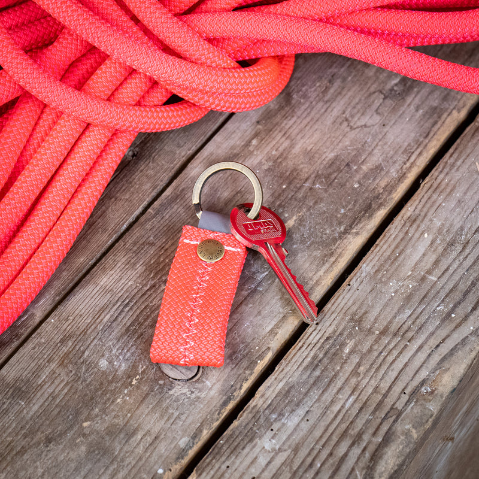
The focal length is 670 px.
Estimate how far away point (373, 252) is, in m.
0.274
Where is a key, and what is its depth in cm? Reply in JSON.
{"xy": [272, 251], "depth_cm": 26.4}
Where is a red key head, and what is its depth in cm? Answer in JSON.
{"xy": [257, 227], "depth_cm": 26.5}
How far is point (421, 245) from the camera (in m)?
0.275
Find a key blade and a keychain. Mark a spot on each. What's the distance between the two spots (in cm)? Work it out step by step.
Key blade: pixel (290, 281), depth ≈ 26.1 cm
Keychain: pixel (218, 275), depth ≈ 26.0 cm
Gap in the image plane ≈ 2.8 cm
Depth gap = 26.1 - 26.0 = 0.1 cm
Distance = sqrt(gap in the image plane^2 + depth gap^2) = sqrt(2.8^2 + 0.1^2) = 2.8 cm
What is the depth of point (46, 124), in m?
0.276
